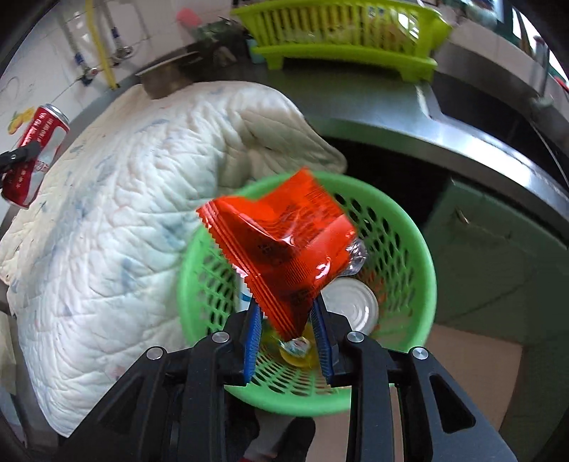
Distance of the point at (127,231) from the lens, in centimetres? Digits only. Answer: 19.0
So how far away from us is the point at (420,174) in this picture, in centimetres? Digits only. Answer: 26.0
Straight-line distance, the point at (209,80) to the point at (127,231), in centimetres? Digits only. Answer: 46.8
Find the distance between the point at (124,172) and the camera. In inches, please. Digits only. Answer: 9.5
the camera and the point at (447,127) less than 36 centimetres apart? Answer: Yes
